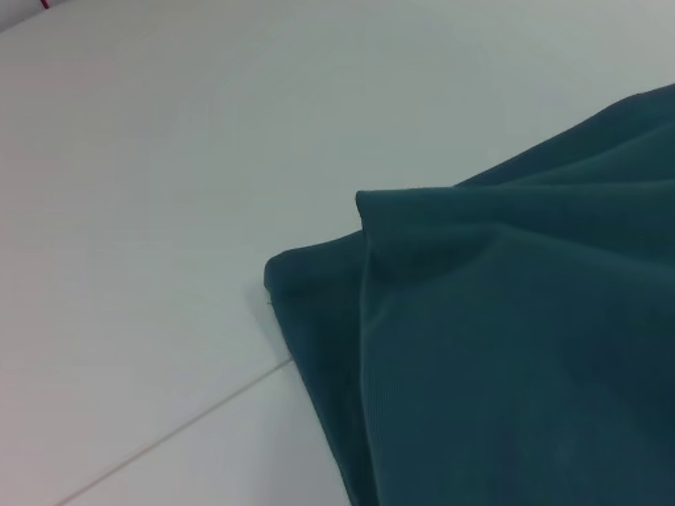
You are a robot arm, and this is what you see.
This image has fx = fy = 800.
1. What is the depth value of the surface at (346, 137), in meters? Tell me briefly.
The surface at (346, 137) sits 0.420 m from the camera.
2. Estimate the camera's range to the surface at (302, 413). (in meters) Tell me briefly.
Measured from the camera, the surface at (302, 413) is 0.287 m away.
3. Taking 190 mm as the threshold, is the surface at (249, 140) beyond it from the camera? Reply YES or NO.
YES
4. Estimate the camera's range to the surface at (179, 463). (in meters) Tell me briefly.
From the viewpoint of this photo, the surface at (179, 463) is 0.287 m away.
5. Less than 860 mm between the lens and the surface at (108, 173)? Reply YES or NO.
YES
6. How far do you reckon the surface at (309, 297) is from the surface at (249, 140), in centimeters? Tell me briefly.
A string stretched from the surface at (309, 297) to the surface at (249, 140) would measure 15.3 cm.
